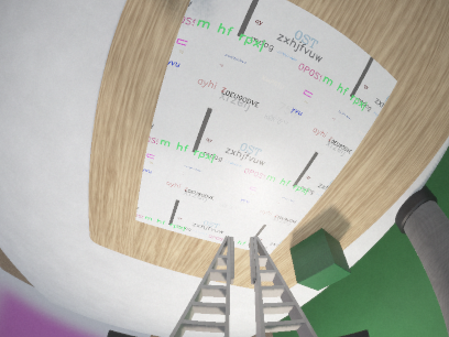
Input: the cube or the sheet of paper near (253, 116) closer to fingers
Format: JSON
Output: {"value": "sheet of paper"}
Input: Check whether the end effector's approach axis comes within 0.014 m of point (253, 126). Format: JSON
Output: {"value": false}
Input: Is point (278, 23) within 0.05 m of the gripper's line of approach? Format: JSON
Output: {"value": false}
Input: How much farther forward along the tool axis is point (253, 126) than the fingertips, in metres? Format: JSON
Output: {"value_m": 0.111}
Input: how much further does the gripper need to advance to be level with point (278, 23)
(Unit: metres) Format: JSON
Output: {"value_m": 0.108}
